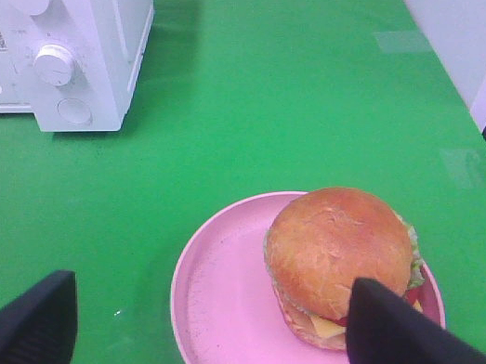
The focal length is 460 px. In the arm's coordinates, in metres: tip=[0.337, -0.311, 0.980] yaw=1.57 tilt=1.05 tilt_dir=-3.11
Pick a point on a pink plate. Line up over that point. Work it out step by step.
Pink plate: pixel (226, 324)
Where the gripper would land: below the picture
Offset right in the picture ≈ 0.003 m
Offset up in the picture ≈ 0.095 m
Picture right, in the arm's axes = (cos(yaw), sin(yaw)) = (cos(1.57), sin(1.57)) = (0.001, 1.000)
Picture up, in the arm's axes = (-sin(yaw), cos(yaw)) = (-1.000, 0.001)
Move = offset right × picture right + offset up × picture up = 0.003 × (0.001, 1.000) + 0.095 × (-1.000, 0.001) = (-0.095, 0.003) m
Goal = tip + move = (0.337, -0.311) + (-0.095, 0.003) = (0.242, -0.308) m
Length of the move = √((-0.095)² + 0.003²) = 0.095 m
Lined up already (within 0.02 m)? 0.095 ≥ 0.02, so no
